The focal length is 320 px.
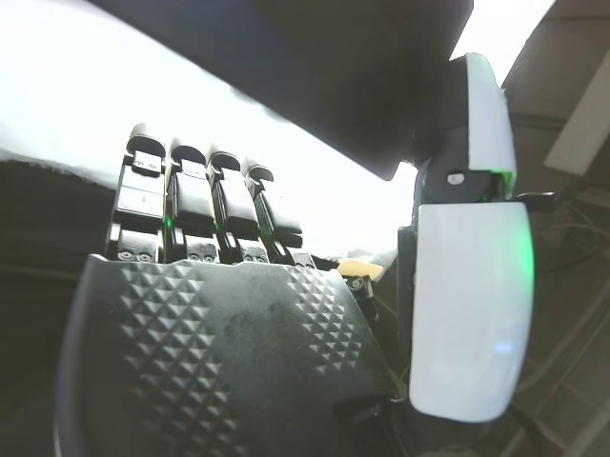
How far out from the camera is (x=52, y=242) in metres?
0.522

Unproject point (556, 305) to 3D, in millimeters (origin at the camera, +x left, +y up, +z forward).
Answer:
(-1496, -335, 1928)

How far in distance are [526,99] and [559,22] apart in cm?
49.6

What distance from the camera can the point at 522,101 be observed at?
1.982 m

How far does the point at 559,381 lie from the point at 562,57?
6.429 ft

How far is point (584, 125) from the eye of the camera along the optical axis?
1578 millimetres

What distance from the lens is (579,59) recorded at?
1793 mm

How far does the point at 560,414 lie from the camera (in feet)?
5.896

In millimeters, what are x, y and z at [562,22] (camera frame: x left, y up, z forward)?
(-1529, 1414, 1868)

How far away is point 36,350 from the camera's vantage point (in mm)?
459

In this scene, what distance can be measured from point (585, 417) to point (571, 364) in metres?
0.292

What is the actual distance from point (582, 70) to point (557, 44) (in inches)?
10.05

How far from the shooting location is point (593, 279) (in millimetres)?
1826

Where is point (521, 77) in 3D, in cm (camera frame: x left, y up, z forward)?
(-133.7, 112.4, 199.7)

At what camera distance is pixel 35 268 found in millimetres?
500

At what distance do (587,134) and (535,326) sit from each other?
1.151m

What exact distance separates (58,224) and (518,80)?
2537 millimetres

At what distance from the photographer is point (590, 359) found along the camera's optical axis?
1.785 meters
